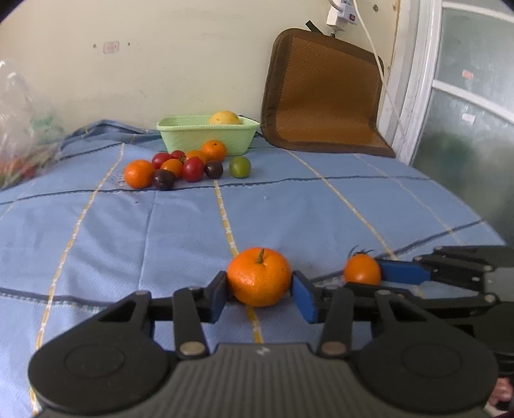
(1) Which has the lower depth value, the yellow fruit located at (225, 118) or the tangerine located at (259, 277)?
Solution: Looks like the tangerine.
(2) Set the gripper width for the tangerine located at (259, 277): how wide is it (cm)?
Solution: Probably around 3.9 centimeters.
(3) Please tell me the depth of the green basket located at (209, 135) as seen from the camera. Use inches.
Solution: Somewhere near 13.2 inches.
